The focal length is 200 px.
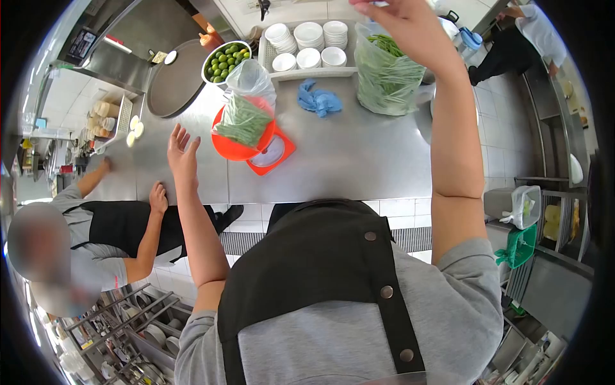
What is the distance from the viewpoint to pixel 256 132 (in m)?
0.414

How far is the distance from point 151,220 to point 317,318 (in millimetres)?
737

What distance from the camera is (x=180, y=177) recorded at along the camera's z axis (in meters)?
0.340

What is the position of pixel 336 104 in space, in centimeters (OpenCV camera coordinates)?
(9.5, -27.0, 51.9)

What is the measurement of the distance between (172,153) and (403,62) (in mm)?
512

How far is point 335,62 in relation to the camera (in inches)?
19.07

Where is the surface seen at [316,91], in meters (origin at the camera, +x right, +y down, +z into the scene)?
(0.040, -0.321, 0.536)

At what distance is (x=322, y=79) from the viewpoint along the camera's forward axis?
1.863 feet

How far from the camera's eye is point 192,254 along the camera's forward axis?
1.163 ft

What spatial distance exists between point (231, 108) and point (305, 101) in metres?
0.234

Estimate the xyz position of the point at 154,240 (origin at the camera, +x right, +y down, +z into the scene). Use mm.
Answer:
(-570, 164, 584)

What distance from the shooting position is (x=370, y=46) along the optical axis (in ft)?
0.971

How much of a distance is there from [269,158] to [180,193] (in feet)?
0.916

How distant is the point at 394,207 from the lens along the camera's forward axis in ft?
4.549

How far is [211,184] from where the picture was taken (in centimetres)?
62.2

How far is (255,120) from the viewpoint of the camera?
0.410 meters

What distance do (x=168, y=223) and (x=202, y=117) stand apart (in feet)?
1.477
